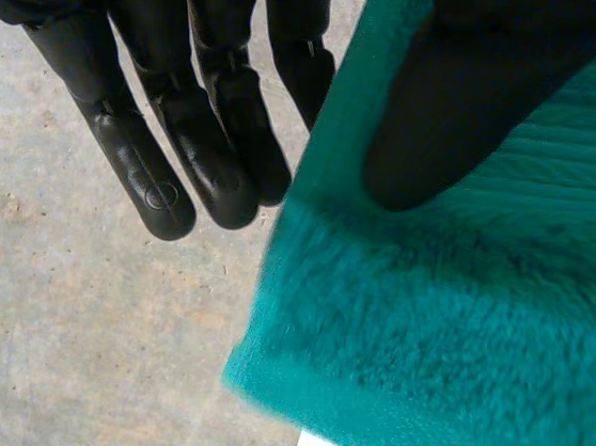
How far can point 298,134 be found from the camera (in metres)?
0.548

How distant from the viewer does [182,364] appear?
19.88 inches

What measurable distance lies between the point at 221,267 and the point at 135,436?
22.9cm

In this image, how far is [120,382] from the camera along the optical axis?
489 mm

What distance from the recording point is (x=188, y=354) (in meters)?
0.507

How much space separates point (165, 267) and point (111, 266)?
0.205ft

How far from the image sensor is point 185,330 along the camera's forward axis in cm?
50.7

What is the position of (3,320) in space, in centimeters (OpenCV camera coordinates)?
(-34.0, 11.3, 46.6)

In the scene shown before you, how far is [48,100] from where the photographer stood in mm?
488

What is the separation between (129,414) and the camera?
490mm

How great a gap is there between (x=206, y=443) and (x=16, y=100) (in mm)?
472

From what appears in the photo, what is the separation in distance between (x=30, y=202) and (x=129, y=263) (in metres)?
0.134

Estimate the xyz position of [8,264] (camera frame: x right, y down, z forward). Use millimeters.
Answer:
(-337, 48, 470)

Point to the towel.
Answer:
(452, 327)

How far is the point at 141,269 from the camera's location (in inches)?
19.69
